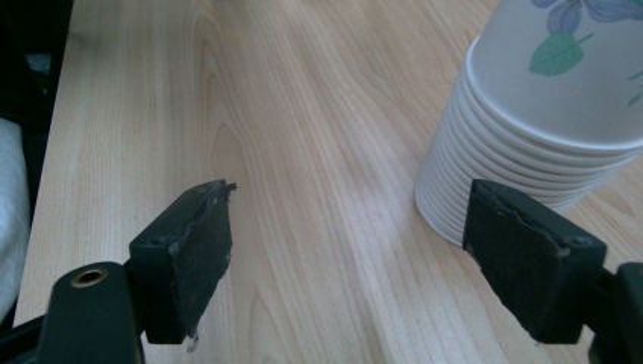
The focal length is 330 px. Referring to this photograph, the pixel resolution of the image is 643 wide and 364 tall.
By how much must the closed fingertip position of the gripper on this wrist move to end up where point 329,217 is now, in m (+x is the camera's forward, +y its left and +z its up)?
(0.087, 0.003, -0.015)

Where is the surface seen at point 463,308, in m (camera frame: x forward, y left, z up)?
(0.169, -0.074, -0.066)

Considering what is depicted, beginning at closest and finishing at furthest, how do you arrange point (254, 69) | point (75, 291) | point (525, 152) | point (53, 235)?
point (75, 291), point (525, 152), point (53, 235), point (254, 69)

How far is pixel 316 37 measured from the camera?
0.966ft

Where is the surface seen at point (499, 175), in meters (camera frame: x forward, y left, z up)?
(0.131, -0.072, 0.003)

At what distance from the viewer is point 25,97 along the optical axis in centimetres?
29.8

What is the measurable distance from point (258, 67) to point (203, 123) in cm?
7.0

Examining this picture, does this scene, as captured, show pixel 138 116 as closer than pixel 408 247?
No

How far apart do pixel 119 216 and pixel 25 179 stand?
91 mm

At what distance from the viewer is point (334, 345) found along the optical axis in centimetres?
16.2

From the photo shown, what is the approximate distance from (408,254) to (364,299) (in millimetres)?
36

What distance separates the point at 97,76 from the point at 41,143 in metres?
0.073

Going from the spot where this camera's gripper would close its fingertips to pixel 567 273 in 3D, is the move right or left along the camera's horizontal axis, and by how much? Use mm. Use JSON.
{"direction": "right", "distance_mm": 38}

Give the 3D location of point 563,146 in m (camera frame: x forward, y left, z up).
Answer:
(0.108, -0.080, 0.012)

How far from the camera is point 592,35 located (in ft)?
0.292

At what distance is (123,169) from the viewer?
224 millimetres

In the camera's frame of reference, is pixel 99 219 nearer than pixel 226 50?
Yes

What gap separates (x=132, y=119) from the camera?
9.78 inches

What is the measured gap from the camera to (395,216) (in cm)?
19.9

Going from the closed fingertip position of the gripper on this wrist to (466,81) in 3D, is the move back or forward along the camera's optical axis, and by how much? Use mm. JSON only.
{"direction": "forward", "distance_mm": 19}

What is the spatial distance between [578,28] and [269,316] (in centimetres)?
16.9

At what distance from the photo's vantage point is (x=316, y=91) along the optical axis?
0.845 ft

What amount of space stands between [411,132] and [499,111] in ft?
0.387

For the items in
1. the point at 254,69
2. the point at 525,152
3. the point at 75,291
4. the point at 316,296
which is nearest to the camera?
the point at 75,291

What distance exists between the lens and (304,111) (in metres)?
0.247

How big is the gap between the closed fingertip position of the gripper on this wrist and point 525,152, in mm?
67

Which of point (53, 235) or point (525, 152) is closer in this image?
point (525, 152)
